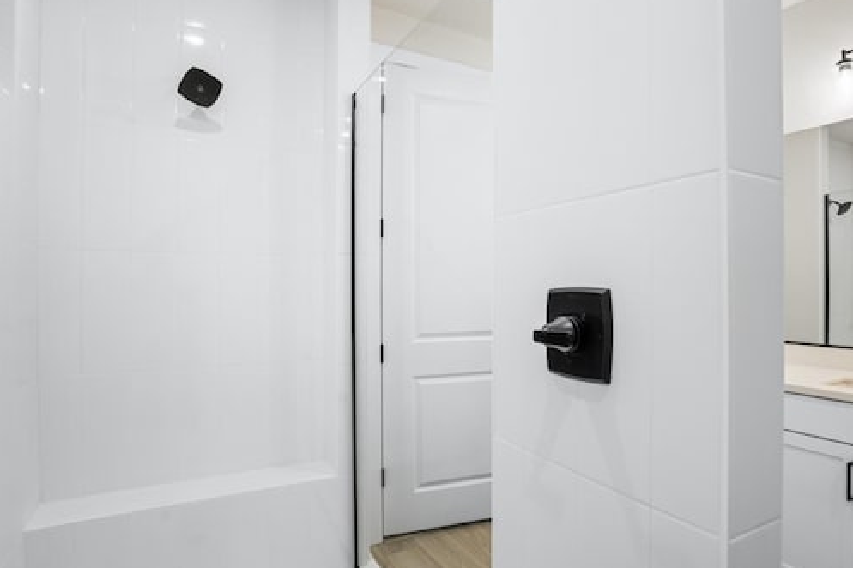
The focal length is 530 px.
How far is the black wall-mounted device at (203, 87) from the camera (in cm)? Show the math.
Edge pixels: (182, 76), (218, 98)
Real size: about 15.8 cm
Size in pixels = sqrt((218 - 182)^2 + (98 - 76)^2) = 42 px
Distance from the camera = focal length * real size / size in pixels = 530 * 15.8 / 42 = 199.4 cm
